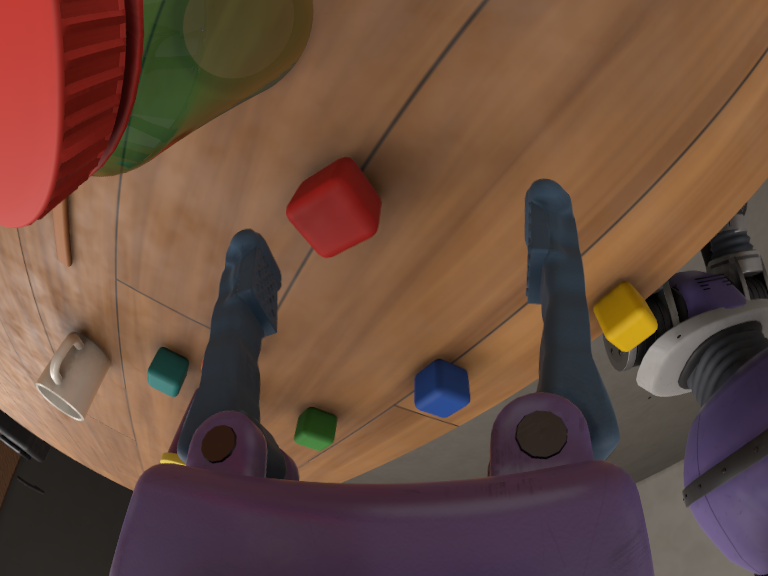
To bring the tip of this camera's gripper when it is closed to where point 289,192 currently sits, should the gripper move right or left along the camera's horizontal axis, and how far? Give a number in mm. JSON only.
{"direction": "left", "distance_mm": 55}

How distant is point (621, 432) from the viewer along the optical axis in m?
2.121

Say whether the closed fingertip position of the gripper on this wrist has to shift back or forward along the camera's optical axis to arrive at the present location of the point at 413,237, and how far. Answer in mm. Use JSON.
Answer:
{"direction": "forward", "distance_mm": 64}

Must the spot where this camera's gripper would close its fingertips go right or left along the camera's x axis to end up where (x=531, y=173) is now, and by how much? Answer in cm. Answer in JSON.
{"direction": "right", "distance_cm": 7.4}

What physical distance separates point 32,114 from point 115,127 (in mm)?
22

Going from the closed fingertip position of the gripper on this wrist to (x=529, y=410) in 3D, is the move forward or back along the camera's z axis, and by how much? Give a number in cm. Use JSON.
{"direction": "back", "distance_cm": 7.8}

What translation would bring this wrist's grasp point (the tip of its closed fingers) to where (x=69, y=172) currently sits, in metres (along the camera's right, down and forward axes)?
(-0.058, 0.002, -0.093)

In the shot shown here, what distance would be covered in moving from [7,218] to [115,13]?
0.049 metres

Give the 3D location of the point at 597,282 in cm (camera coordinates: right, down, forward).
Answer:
(14.7, -0.4, 21.1)

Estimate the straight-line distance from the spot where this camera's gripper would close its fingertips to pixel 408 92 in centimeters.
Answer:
6.9

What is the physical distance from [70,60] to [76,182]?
0.031 metres

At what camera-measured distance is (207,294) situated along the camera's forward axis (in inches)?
9.43

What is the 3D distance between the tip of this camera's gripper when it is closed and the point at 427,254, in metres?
0.075

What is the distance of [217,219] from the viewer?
0.196 meters

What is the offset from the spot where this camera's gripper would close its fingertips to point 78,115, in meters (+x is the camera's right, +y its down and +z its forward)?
(-0.051, -0.005, -0.099)

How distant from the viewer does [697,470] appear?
30.0 centimetres

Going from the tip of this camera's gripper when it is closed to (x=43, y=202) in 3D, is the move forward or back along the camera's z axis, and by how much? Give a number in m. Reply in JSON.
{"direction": "back", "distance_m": 0.094}

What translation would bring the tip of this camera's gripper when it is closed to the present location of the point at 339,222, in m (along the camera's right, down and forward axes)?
(-0.023, -0.007, 0.020)

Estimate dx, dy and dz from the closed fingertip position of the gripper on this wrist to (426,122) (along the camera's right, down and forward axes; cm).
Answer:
(1.7, -5.7, 2.0)

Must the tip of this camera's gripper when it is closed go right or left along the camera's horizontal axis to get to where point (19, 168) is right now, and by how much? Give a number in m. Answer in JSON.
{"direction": "left", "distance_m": 0.068}
